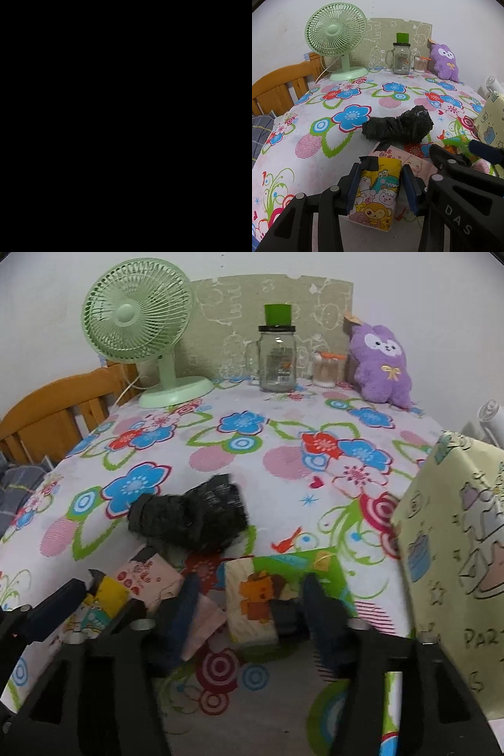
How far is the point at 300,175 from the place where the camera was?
0.14 m

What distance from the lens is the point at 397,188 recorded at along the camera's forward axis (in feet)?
0.32

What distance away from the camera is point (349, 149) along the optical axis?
0.18 meters

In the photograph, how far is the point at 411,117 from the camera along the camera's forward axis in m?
0.16

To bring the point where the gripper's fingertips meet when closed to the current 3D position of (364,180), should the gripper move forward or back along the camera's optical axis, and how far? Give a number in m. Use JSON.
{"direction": "back", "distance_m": 0.020}

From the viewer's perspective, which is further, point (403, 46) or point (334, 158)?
point (403, 46)

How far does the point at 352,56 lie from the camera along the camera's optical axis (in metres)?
0.54

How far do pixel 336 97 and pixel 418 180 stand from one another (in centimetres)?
30.6

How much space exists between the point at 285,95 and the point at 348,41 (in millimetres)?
581

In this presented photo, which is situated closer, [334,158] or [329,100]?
[334,158]

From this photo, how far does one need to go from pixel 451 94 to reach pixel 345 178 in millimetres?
395

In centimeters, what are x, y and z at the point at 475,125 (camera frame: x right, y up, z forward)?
(19.9, 0.6, 18.5)

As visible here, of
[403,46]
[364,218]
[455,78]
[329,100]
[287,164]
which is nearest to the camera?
[364,218]

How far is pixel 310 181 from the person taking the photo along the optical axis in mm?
133

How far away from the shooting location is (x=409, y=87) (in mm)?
354

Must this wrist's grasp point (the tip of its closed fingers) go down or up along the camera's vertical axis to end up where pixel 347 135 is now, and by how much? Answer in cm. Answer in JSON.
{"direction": "up", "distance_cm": 2.9}

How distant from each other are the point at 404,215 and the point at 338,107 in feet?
0.84

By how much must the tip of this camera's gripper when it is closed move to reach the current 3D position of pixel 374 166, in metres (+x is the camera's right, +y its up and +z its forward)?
(-0.006, 0.005, -0.012)

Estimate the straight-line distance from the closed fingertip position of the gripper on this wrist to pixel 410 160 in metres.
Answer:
0.04

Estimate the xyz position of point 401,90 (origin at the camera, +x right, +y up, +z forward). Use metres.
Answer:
(0.068, 0.107, 0.340)

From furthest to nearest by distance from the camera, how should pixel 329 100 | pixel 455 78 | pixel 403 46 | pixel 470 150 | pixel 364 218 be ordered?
pixel 455 78, pixel 403 46, pixel 329 100, pixel 470 150, pixel 364 218

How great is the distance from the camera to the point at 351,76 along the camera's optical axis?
440 millimetres

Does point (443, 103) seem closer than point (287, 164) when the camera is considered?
No

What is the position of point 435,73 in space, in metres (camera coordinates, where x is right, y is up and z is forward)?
(0.291, 0.274, 0.515)

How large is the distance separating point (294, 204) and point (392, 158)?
0.327 feet

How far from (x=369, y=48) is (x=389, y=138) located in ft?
1.77

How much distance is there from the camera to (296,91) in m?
0.59
